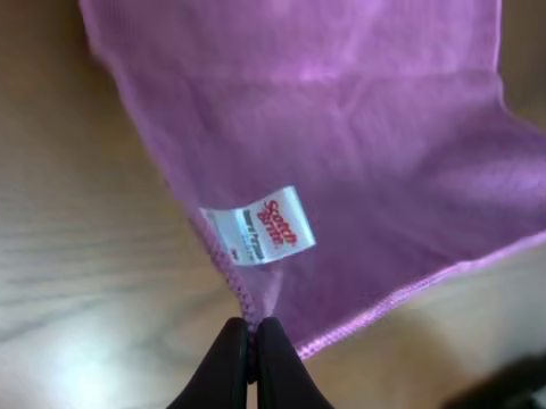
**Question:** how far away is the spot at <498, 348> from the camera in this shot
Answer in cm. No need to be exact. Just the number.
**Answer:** 40

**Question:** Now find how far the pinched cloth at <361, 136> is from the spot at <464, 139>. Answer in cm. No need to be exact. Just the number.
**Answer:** 9

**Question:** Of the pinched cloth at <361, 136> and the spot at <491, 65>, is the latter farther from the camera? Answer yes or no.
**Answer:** yes

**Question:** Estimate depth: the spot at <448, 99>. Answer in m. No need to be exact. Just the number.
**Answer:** 0.28

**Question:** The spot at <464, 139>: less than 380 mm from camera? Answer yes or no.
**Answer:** yes

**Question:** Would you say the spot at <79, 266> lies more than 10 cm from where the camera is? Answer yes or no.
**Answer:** yes

